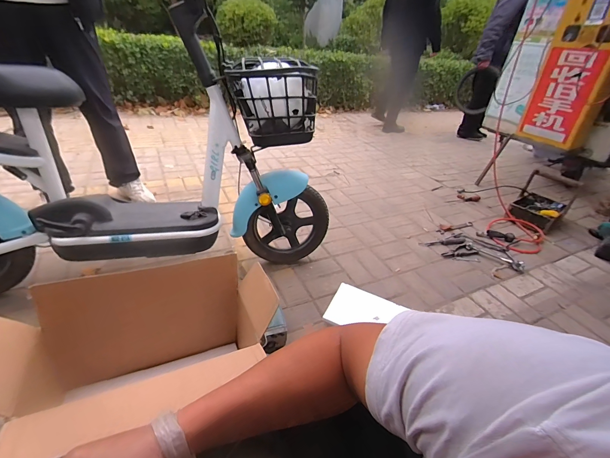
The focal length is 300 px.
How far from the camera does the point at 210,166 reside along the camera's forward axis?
1017mm

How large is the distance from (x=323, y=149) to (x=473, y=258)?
4.693 feet

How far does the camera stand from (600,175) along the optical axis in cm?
211.6

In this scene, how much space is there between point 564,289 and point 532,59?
1307mm

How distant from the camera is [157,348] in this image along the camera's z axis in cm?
75.1

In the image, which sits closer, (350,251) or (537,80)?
(350,251)

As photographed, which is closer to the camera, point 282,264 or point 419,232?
point 282,264

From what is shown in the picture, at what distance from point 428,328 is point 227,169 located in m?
1.89

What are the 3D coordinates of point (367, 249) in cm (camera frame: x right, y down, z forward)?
(28.7, 9.6, 139.2)

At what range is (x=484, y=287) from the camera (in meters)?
1.23

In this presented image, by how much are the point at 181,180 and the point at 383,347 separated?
1763mm

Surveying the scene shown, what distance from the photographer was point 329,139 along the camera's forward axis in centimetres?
265.8

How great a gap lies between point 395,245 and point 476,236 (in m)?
0.43

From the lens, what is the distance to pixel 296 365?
0.35 metres

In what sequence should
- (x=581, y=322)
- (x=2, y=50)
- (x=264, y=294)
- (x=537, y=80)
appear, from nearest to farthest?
1. (x=264, y=294)
2. (x=2, y=50)
3. (x=581, y=322)
4. (x=537, y=80)

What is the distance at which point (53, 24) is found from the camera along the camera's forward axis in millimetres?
1019

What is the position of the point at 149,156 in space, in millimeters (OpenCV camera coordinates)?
(-1050, -490, 2029)

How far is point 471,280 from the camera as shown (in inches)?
49.52

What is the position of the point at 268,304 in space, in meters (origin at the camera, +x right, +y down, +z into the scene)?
(-0.075, 0.157, 0.624)

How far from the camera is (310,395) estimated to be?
1.103 ft

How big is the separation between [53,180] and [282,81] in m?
0.75

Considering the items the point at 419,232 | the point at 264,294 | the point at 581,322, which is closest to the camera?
the point at 264,294
